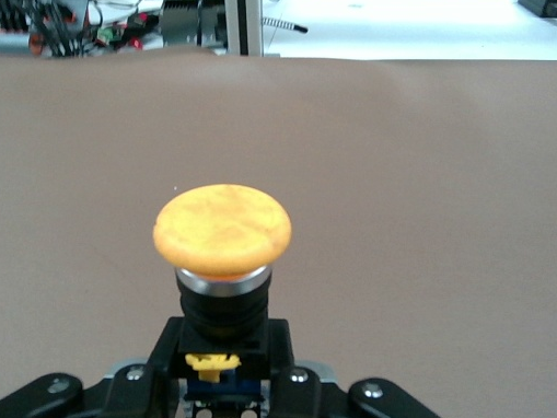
Q: If you stretched a string from the button at (223, 233) straight to the surface at (432, 234), how long would it be, in cm?
A: Looks like 20.5 centimeters.
Q: How much distance separates the camera from the button at (223, 233), in cm?
A: The camera is 11.0 centimeters from the button at (223, 233).
Q: distance from camera to the surface at (189, 130), in cm?
A: Its depth is about 39.3 centimeters.
